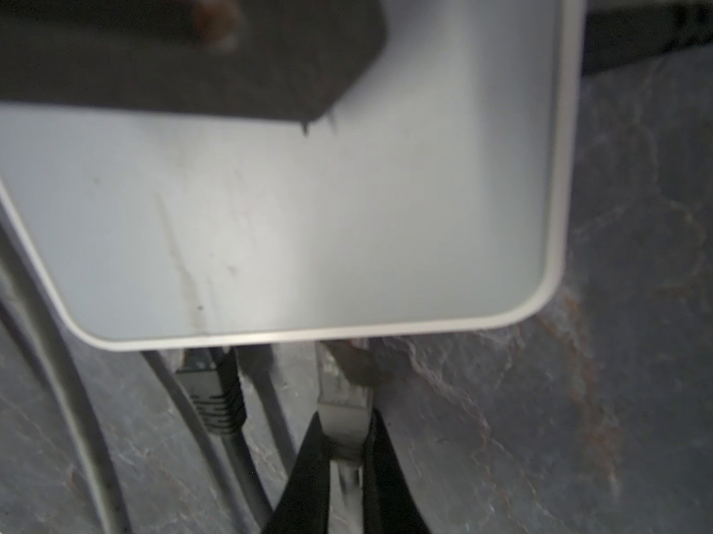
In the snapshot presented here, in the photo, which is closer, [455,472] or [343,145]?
[343,145]

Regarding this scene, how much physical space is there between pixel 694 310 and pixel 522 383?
4.2 cm

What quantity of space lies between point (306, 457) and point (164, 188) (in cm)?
6.4

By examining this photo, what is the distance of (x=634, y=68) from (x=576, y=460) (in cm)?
10.1

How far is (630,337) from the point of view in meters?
0.080

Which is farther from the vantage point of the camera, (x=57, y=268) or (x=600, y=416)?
(x=600, y=416)

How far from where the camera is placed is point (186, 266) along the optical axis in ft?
0.199

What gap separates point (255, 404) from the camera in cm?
10.2

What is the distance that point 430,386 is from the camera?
9.2 cm

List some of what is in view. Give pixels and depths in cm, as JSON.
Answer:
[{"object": "gray plug", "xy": [341, 388], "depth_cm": 7.3}, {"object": "black plug", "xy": [214, 397], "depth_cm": 8.2}, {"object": "white box", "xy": [280, 208], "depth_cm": 5.4}]

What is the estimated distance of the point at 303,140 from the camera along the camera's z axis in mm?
52

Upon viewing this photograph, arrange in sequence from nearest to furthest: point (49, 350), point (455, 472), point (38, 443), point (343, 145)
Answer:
point (343, 145) → point (49, 350) → point (455, 472) → point (38, 443)

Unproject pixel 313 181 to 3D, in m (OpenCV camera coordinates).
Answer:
(-0.008, -0.015, 0.053)

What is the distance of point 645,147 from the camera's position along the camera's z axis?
0.063 metres

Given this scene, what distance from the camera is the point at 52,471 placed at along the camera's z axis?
13.3 cm

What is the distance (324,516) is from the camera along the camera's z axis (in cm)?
6.8

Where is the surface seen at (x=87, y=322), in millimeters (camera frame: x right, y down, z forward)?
(-64, 12, 68)
